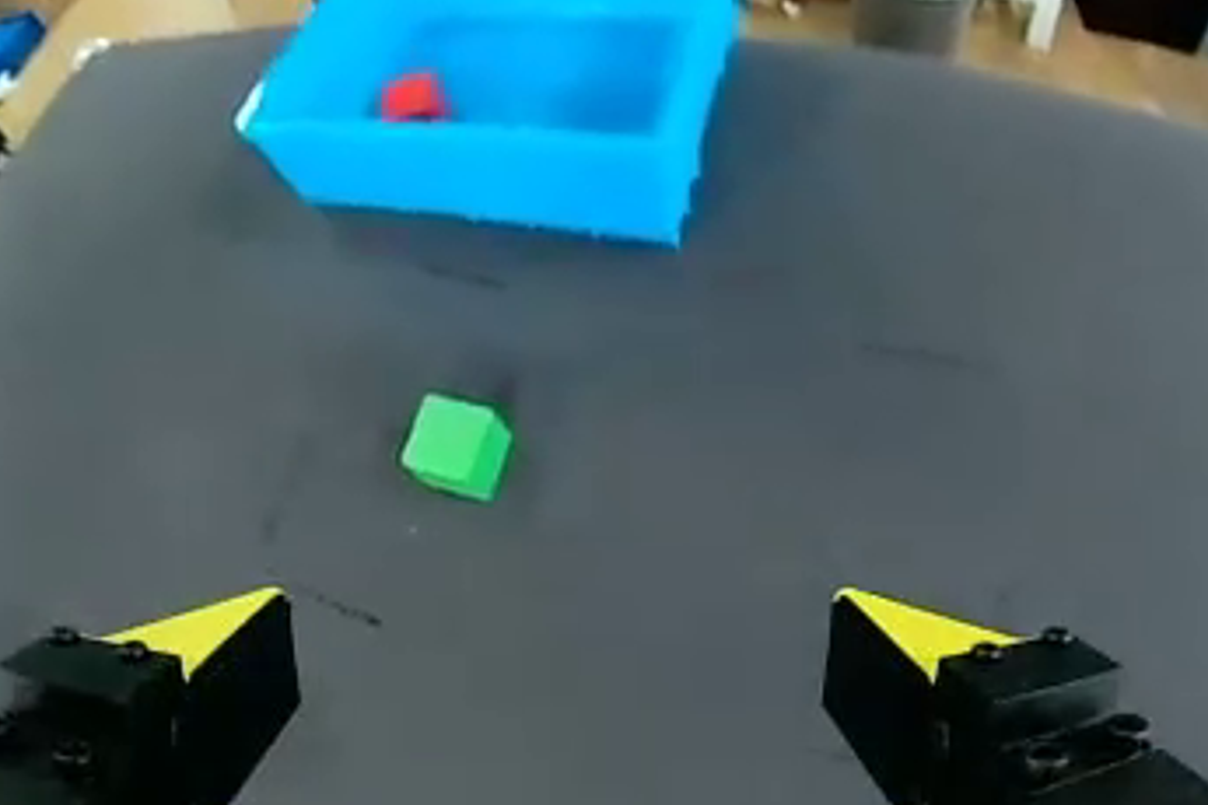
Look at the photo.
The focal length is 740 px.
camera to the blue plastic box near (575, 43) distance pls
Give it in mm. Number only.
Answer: 402
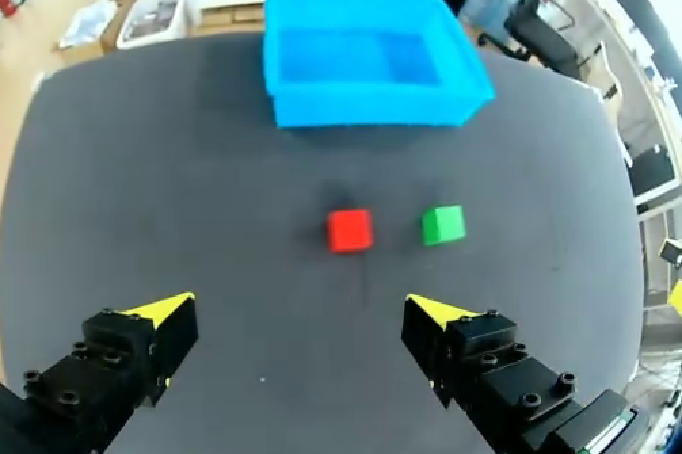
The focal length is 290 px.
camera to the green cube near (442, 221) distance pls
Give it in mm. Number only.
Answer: 236
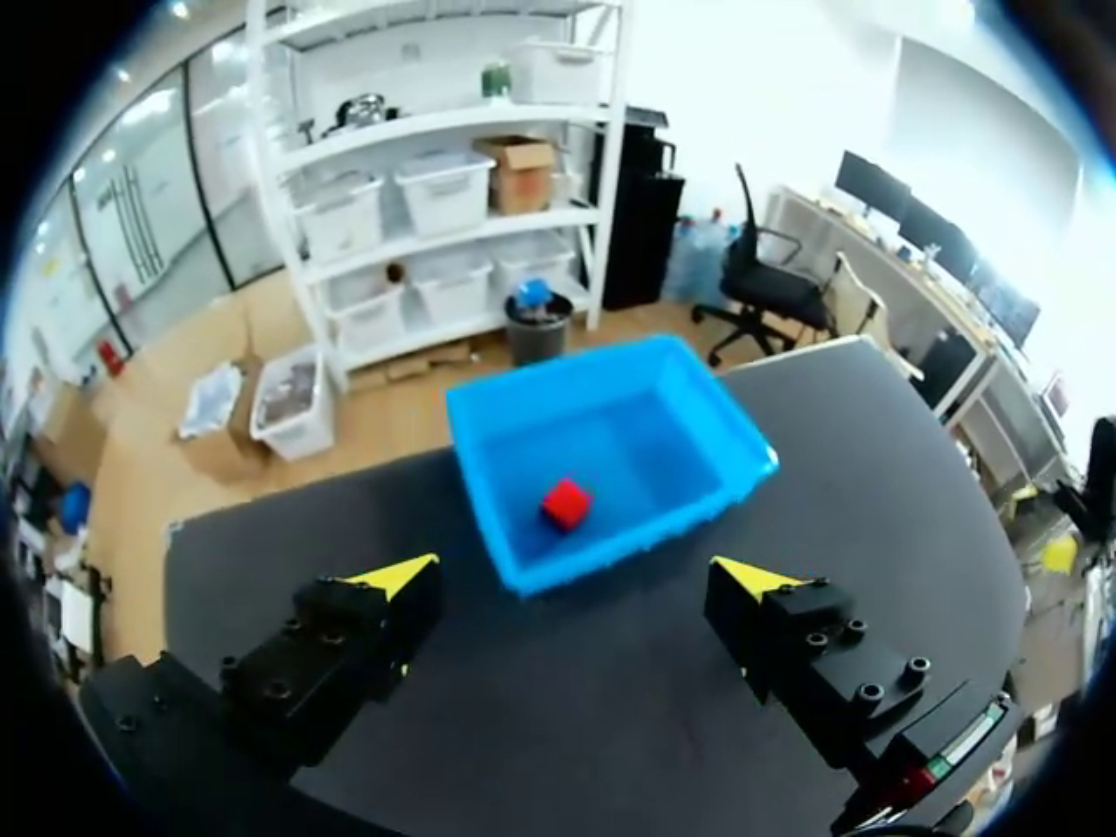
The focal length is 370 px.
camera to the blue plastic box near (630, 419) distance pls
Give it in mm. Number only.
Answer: 369
